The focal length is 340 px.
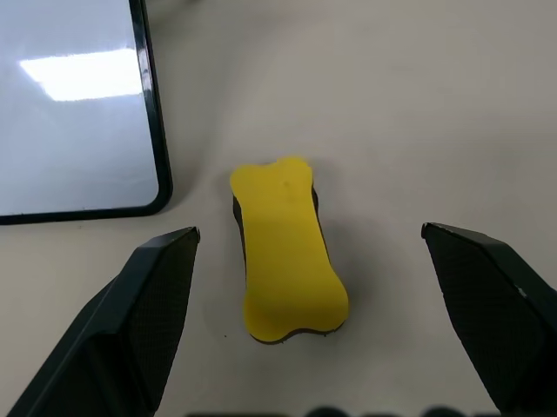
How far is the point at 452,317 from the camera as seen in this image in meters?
0.09

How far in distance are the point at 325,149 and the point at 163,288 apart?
10.0 cm

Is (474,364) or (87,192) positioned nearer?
(474,364)

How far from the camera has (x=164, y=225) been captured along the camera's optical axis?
0.455ft

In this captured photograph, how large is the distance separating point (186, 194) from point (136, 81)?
4.7cm

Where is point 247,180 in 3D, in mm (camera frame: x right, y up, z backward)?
(-10, 11, -133)

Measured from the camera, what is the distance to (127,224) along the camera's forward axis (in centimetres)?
13.7

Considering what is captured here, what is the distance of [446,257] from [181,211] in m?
0.10

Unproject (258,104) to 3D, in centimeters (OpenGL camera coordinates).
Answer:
(-0.7, 4.7, -15.7)

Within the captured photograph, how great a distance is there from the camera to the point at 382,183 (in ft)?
0.48

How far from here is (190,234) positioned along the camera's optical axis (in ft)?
0.32

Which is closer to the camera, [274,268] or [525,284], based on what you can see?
[525,284]

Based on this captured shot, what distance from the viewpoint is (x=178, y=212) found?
14.1cm

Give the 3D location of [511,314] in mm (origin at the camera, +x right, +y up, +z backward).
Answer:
(46, -21, -66)

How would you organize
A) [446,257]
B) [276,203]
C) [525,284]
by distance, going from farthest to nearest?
[276,203]
[446,257]
[525,284]

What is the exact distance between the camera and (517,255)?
7.4 cm

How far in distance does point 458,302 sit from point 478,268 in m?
0.01

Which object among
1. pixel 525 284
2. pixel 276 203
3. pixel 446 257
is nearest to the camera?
pixel 525 284

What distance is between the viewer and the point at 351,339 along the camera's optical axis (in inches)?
4.93

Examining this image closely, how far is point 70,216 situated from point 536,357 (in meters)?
0.15

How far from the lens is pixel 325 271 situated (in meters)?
0.12

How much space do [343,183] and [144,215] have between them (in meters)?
0.08

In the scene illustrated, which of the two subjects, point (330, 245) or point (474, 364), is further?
point (330, 245)
